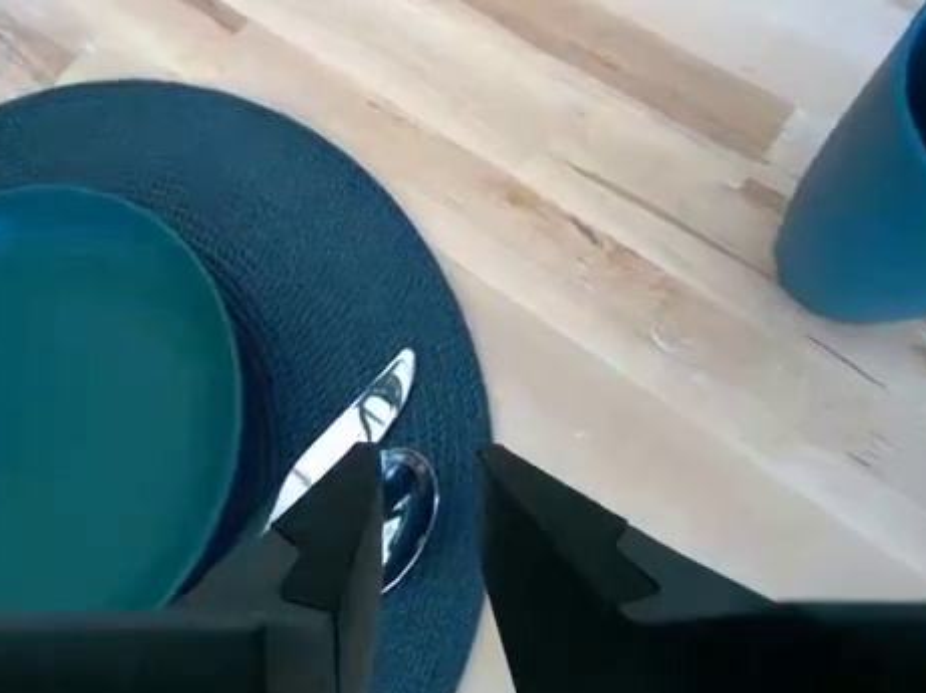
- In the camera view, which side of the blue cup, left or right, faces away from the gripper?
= right
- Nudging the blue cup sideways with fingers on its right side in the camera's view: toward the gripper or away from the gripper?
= toward the gripper
